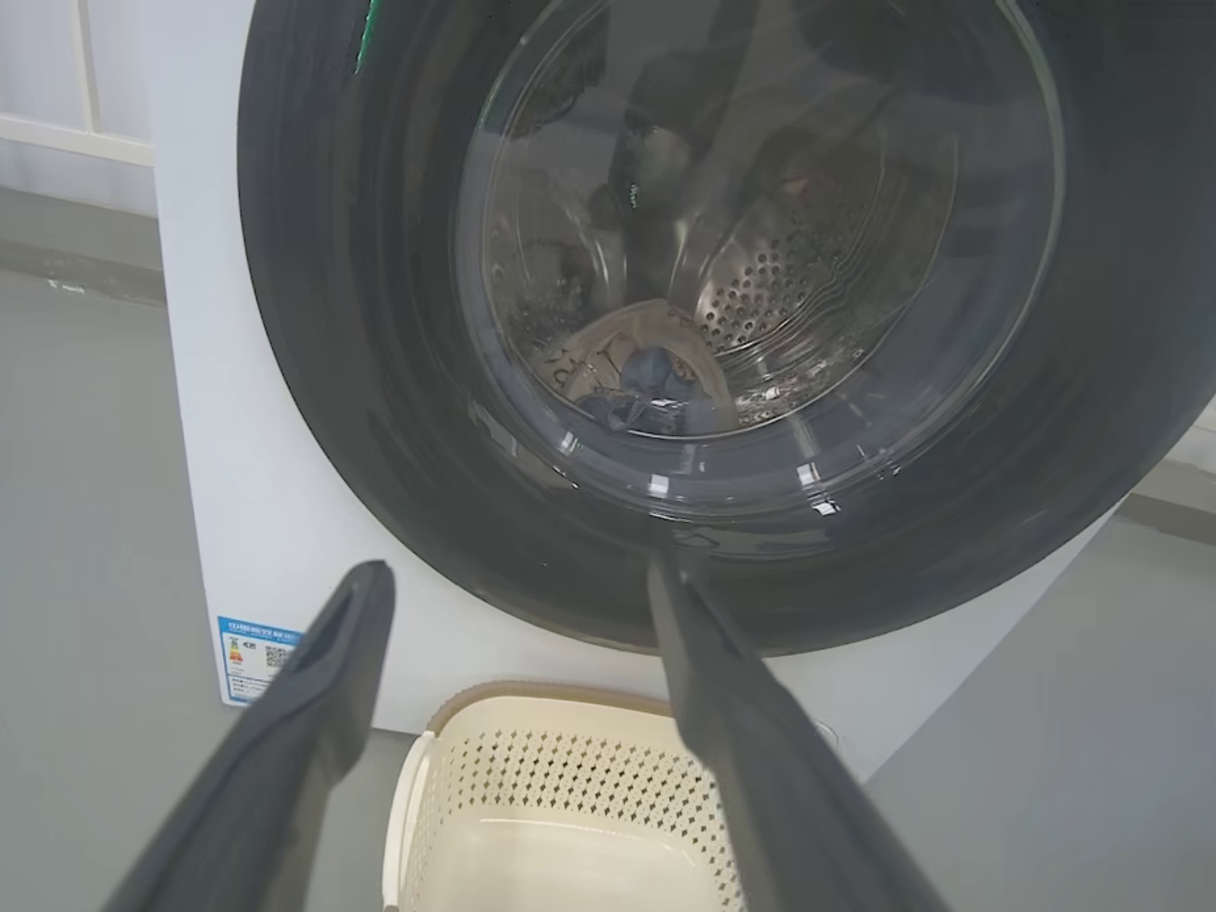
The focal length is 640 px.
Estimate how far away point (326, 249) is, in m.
0.292
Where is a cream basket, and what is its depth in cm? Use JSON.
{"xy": [556, 845], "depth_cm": 51.0}
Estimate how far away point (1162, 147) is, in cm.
25.4
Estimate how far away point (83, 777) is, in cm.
47.8
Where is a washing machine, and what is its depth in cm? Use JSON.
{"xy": [841, 228], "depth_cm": 33.7}
